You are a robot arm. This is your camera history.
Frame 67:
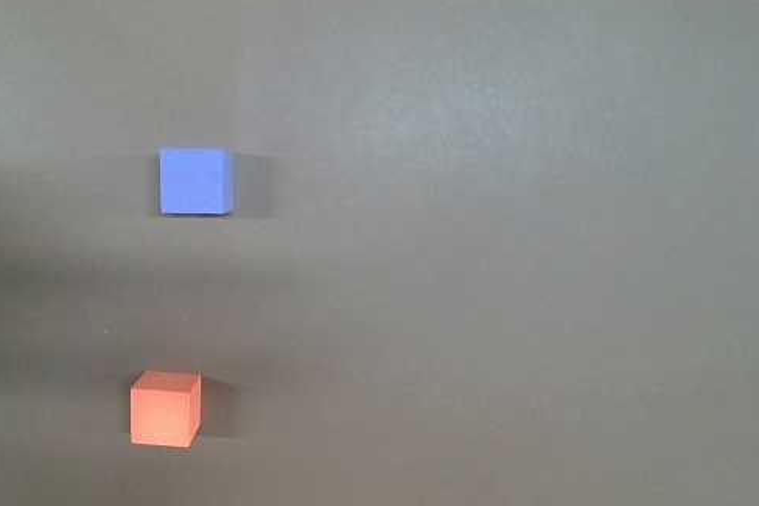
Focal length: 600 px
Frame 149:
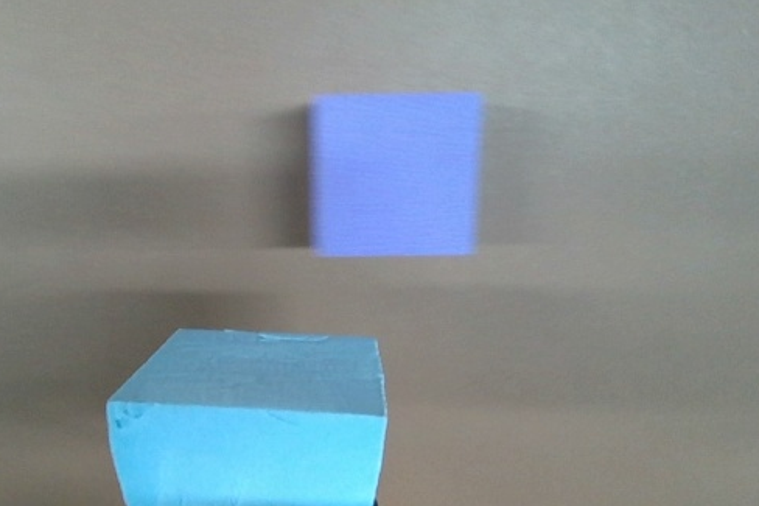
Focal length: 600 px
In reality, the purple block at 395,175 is six centimetres wide.
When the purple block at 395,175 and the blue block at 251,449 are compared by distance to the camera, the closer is the blue block.
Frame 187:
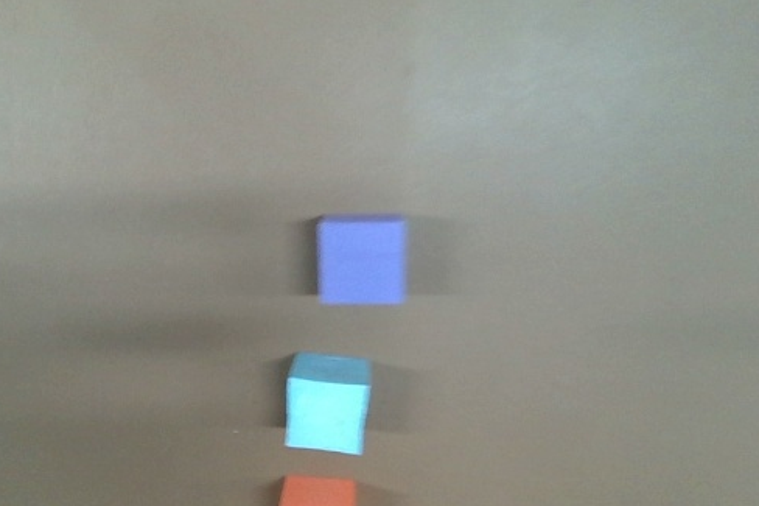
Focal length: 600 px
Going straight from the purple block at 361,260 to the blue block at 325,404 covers twelve centimetres.
